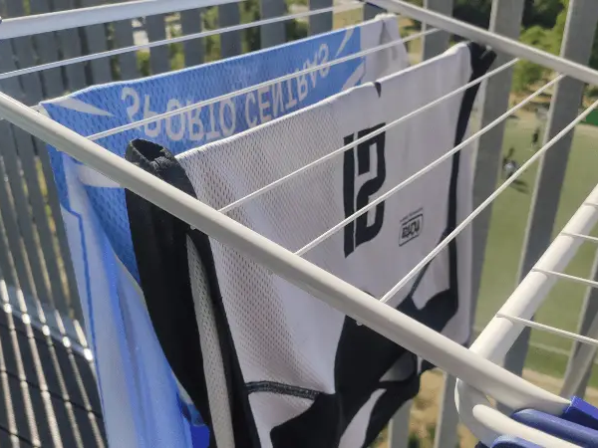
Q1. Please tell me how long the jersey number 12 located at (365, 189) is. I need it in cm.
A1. 19.3 cm

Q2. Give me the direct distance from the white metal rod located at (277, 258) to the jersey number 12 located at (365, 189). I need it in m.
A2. 0.401 m

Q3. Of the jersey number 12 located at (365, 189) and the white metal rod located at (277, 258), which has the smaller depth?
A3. the white metal rod

